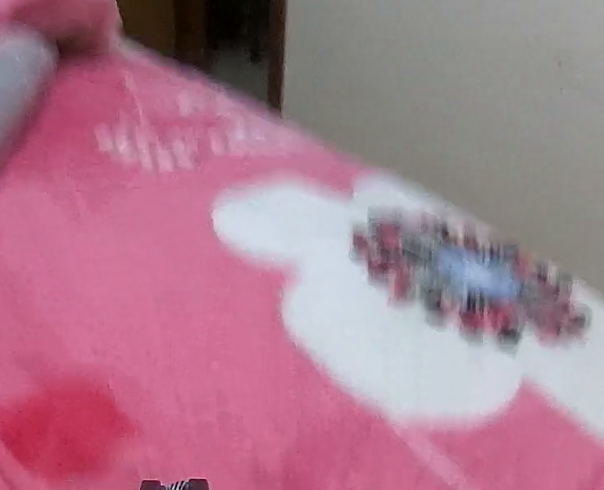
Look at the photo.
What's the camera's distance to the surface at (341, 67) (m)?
1.470 m.

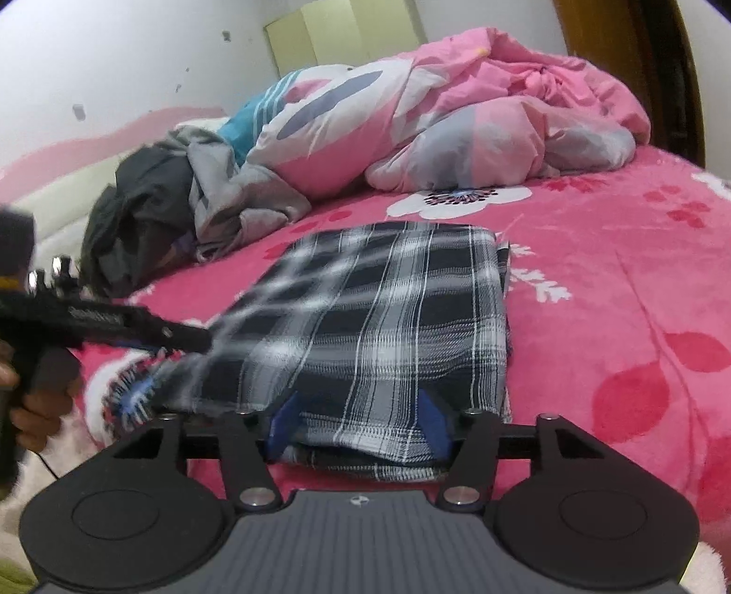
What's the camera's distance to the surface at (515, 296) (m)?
0.243 m.

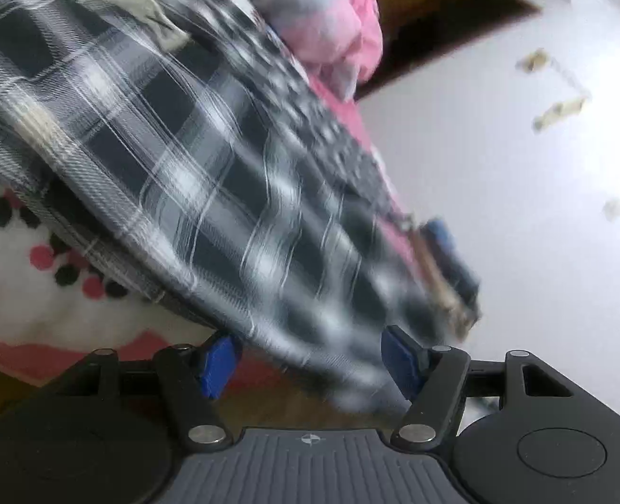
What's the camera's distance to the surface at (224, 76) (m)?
0.199 m.

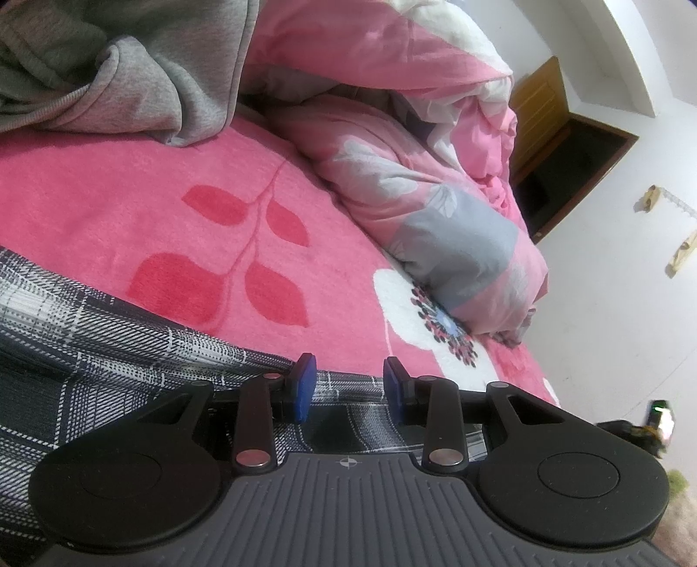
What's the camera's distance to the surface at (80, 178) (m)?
0.115 m.

